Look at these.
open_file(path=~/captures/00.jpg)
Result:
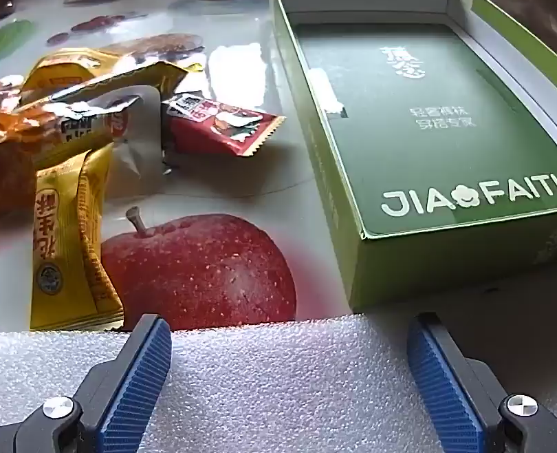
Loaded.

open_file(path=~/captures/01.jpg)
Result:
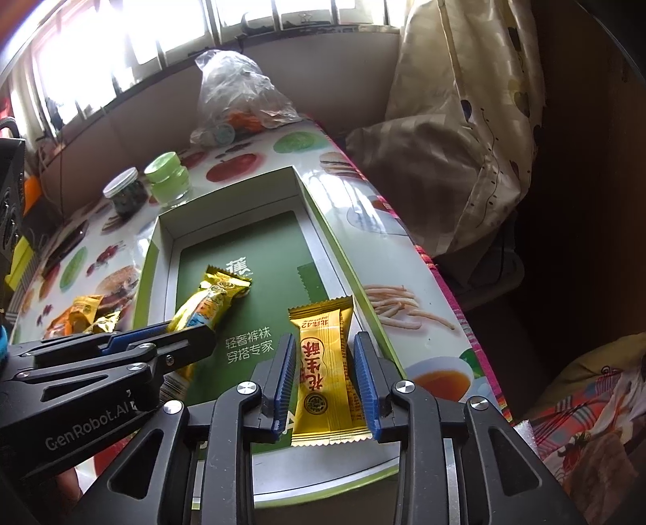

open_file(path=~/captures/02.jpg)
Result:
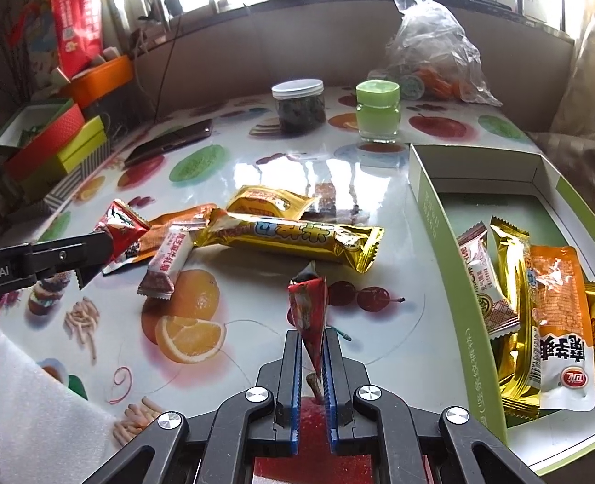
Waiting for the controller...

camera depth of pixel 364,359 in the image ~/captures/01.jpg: 10 centimeters.
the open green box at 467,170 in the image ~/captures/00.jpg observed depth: 17 centimeters.
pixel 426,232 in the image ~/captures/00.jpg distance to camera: 11 centimeters.
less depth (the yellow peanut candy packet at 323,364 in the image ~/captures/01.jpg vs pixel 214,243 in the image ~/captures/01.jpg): The yellow peanut candy packet at 323,364 in the image ~/captures/01.jpg.
